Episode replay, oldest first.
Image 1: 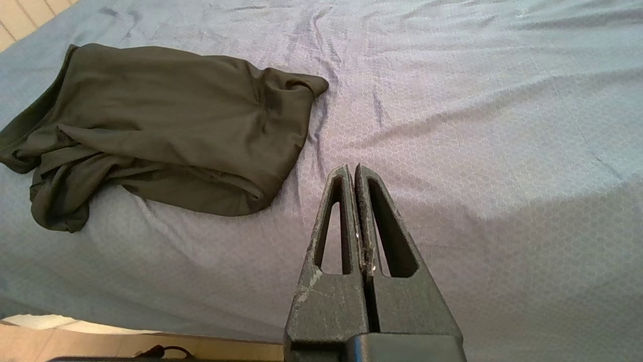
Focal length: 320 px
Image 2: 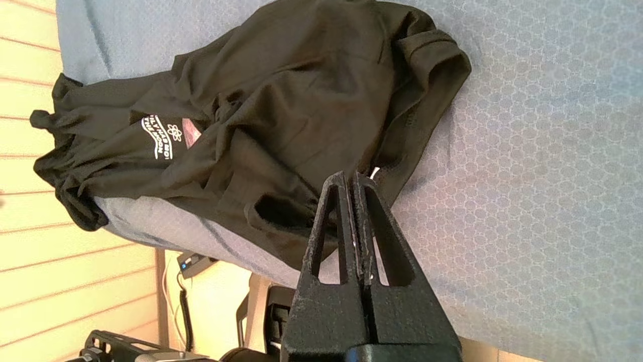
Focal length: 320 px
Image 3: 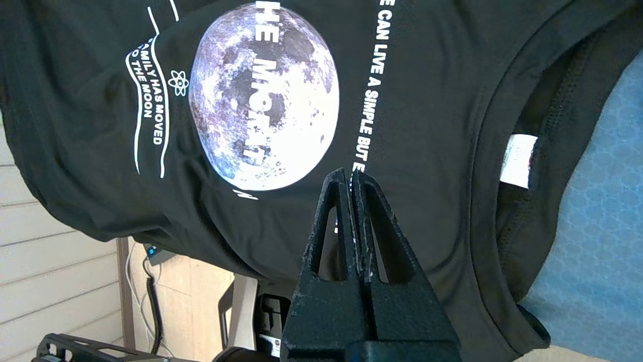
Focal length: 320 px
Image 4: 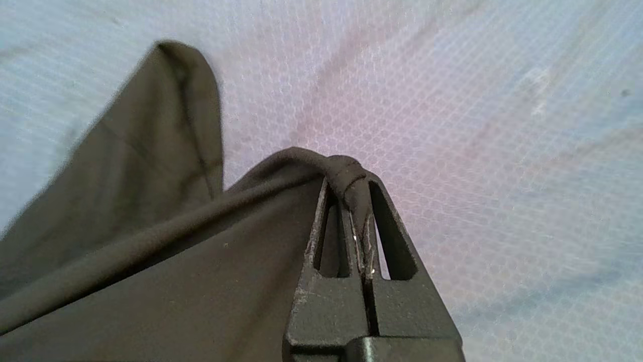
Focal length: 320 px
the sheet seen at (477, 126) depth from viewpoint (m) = 0.23
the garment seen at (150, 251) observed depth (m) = 0.20
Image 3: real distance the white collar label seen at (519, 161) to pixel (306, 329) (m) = 0.15
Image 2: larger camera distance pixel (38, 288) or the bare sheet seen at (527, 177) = pixel (38, 288)
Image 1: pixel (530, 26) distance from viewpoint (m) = 0.48
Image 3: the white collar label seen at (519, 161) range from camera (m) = 0.17
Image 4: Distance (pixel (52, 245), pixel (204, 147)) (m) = 0.11
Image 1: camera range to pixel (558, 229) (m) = 0.26
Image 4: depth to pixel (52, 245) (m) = 0.19
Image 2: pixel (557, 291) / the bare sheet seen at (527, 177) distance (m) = 0.07
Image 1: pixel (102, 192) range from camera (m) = 0.33
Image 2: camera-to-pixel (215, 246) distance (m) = 0.41
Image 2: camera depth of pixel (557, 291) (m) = 0.19
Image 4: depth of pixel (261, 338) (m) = 0.18
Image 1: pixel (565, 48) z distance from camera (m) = 0.43
